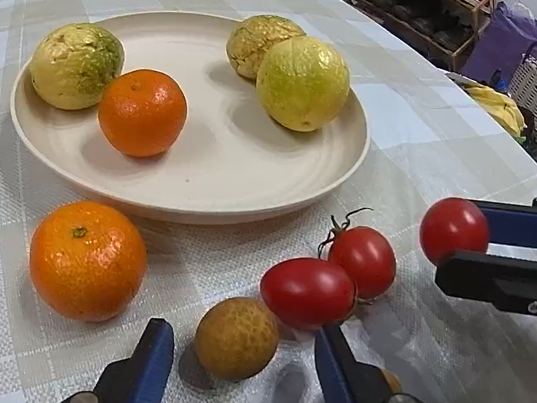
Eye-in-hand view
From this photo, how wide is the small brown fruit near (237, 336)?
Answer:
roughly 2.7 centimetres
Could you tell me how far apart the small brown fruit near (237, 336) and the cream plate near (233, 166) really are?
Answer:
~9.9 centimetres
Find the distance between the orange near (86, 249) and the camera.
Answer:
10.7 centimetres or so.
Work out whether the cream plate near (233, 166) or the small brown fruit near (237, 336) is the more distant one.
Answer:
My answer is the cream plate.
